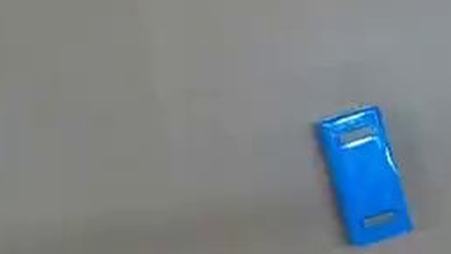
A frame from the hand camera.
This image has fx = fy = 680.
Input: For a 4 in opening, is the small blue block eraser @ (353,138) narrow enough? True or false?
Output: True
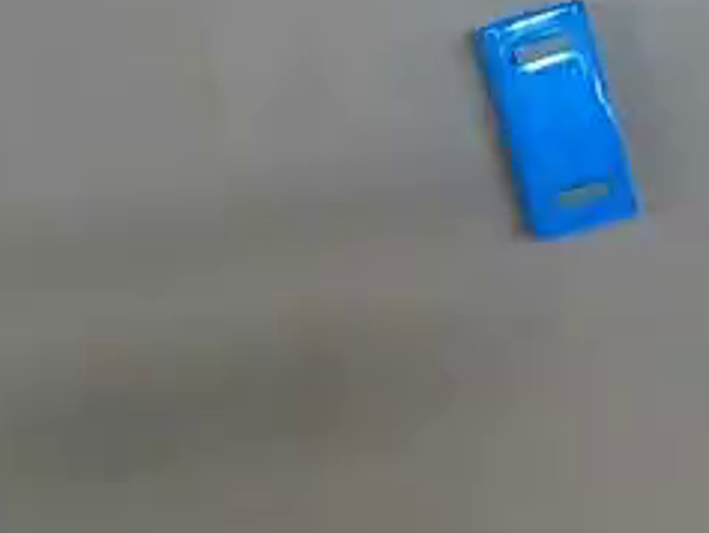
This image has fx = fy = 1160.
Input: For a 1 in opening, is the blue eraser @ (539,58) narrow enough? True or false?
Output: False
